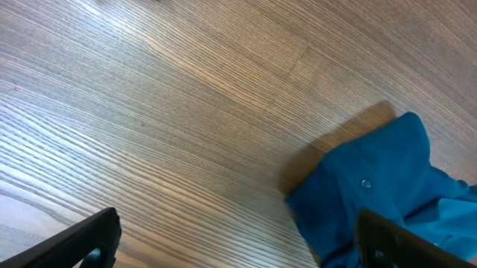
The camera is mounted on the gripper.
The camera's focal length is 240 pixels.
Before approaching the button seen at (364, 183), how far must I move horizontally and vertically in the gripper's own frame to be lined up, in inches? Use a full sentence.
The alignment correction needed for the button seen at (364, 183) in the gripper's own frame is 6.2 in right and 4.5 in down.
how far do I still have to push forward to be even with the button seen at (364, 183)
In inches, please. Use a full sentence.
Ignoring sideways offset, the button seen at (364, 183) is ahead of the fingertips along the approach axis by 6.8 in.
